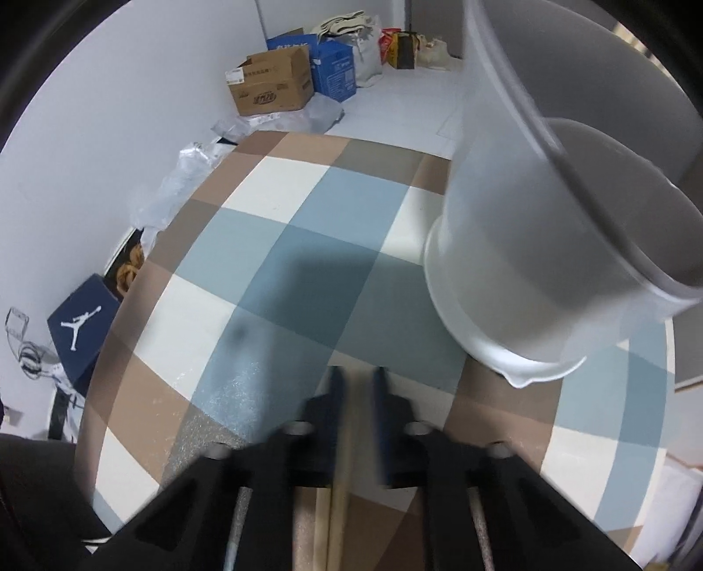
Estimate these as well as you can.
What's the distance from my viewpoint to the point at (377, 522)? Answer in m. Format: JSON Answer: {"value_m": 0.095}
How far is it from the point at (439, 388) over to the point at (574, 402)? Answer in m. Format: JSON Answer: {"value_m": 0.085}
Guess how far the point at (170, 121) is from the lens. Answer in m. Format: JSON Answer: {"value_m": 0.566}
Find the depth of the point at (259, 186). Answer in m. Format: JSON Answer: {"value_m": 0.181}
The point at (439, 388) closer than 0.2 m to the lens? Format: JSON Answer: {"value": true}
